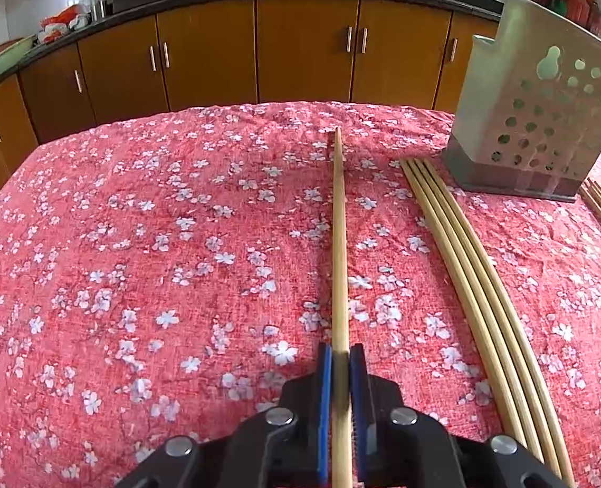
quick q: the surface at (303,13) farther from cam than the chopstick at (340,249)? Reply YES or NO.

YES

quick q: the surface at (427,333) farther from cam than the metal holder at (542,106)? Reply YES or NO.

NO

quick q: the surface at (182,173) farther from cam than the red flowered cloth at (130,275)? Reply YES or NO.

YES

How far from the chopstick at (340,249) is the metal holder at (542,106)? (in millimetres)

163mm

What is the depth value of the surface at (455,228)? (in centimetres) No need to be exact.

17cm

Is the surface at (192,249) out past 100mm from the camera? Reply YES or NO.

YES

